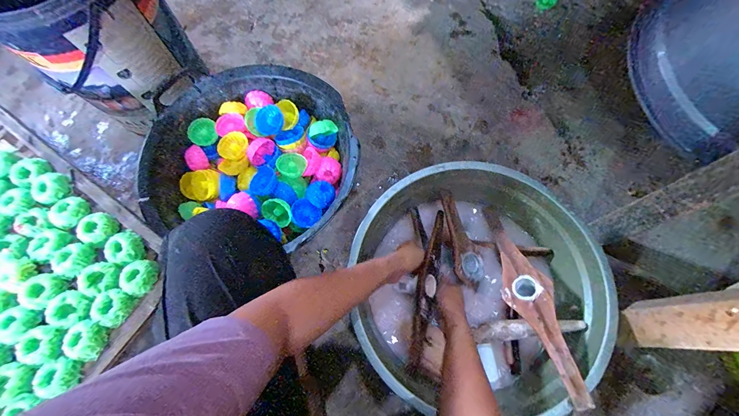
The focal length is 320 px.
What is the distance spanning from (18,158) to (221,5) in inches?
27.89

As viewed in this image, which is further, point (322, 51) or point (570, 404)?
point (322, 51)

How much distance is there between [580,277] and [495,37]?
2.376 feet

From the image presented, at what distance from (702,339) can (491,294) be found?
27.6 centimetres

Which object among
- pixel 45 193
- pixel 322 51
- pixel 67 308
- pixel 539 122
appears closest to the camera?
pixel 67 308

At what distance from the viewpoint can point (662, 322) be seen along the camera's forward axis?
1.433 feet

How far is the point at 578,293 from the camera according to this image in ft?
1.810

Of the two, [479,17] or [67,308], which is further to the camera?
[479,17]

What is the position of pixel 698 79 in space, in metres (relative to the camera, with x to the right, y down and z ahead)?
(0.464, -0.181, 0.452)

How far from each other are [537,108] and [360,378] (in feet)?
2.550

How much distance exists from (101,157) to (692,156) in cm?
119.9

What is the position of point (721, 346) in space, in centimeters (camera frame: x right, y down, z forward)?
(41.0, 16.1, 37.3)

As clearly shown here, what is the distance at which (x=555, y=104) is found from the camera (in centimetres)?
86.0

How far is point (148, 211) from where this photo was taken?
59.7 centimetres

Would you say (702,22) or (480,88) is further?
(480,88)

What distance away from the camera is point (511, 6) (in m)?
0.976

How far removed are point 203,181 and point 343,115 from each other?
0.312m

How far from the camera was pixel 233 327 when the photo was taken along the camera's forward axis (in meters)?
0.284

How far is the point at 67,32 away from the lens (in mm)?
522

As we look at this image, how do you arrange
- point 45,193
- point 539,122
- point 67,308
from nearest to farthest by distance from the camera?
1. point 67,308
2. point 45,193
3. point 539,122

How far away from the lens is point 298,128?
0.671m

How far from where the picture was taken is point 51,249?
47.1 cm

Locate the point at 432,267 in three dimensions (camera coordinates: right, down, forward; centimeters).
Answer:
(11.6, 10.9, 59.0)
